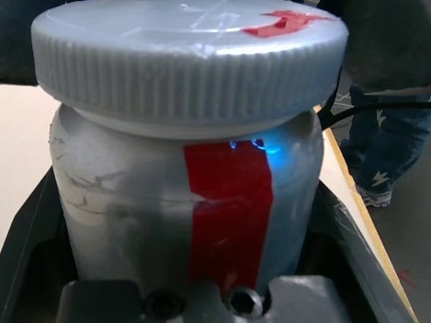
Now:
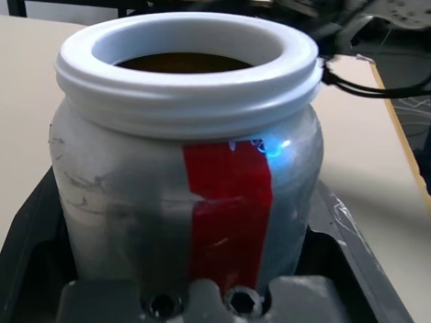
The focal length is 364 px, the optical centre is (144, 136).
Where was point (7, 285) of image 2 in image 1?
on the gripper
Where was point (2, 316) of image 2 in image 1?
on the gripper
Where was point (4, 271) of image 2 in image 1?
on the gripper
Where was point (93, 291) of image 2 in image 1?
on the gripper
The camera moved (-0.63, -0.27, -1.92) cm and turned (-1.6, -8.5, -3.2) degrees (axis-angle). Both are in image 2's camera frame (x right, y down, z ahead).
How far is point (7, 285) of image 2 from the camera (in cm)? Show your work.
Same point in image 1: it moves with the camera, so can't triangulate
Depth by eye ≈ 7.1 cm
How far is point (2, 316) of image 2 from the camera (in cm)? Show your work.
Same point in image 1: it moves with the camera, so can't triangulate
Depth by eye ≈ 6.6 cm
